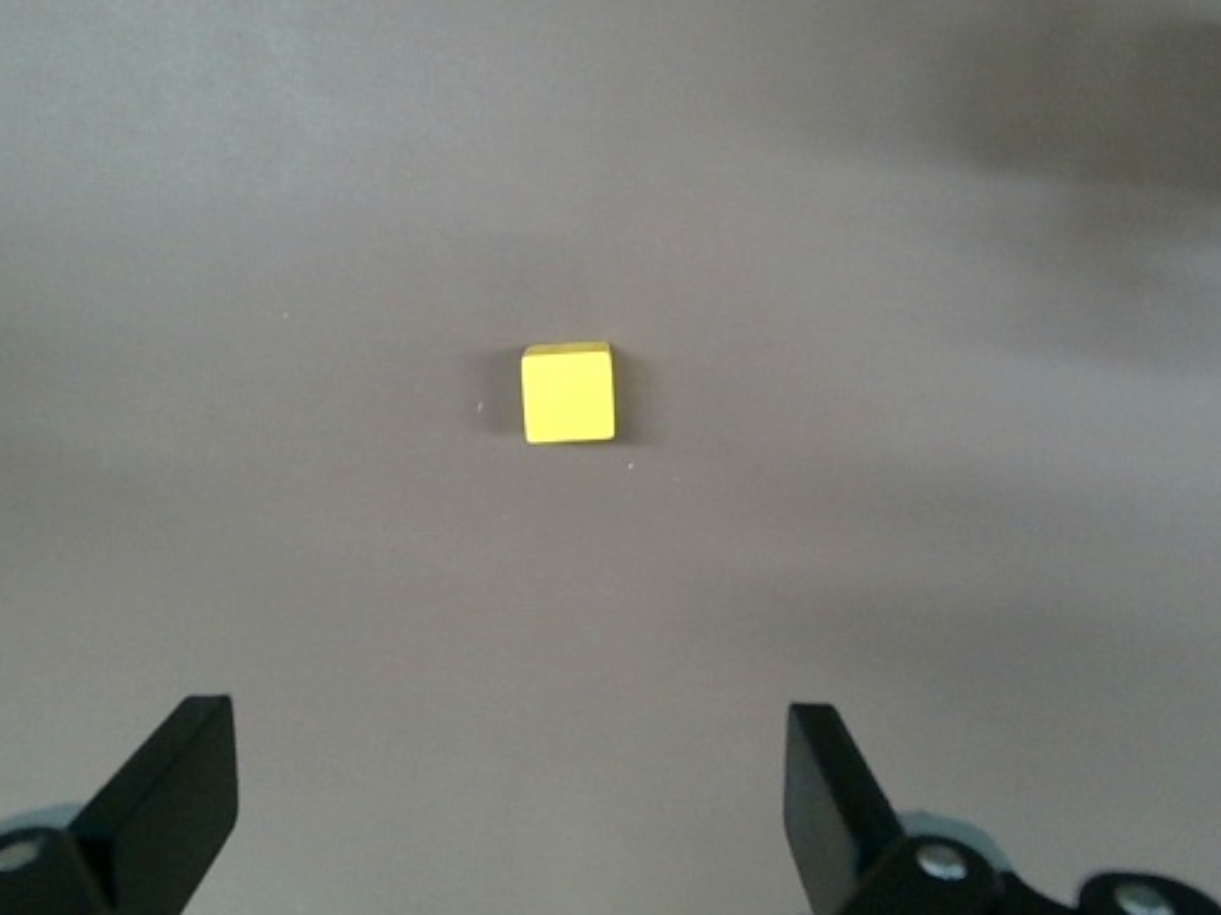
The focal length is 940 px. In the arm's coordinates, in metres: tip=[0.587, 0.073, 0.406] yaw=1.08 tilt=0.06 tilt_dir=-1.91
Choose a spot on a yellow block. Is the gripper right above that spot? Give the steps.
Yellow block: at (566, 379)
Going straight down, the gripper lands at: (596, 412)
Error right in the picture ≈ -0.016 m
Error up in the picture ≈ 0.017 m
Picture right, in the arm's axes = (cos(yaw), sin(yaw)) = (cos(1.08), sin(1.08)) = (0.471, 0.882)
Picture up, in the arm's axes = (-sin(yaw), cos(yaw)) = (-0.882, 0.471)
Move = error right * picture right + error up * picture up = -0.016 * (0.471, 0.882) + 0.017 * (-0.882, 0.471) = (-0.023, -0.006) m
New position = tip + move = (0.587, 0.073) + (-0.023, -0.006) = (0.564, 0.067) m
Distance to move = sqrt((-0.023)^2 + (-0.006)^2) = 0.024 m
Lined up (within 0.02 m)? 0.024 >= 0.02, so no
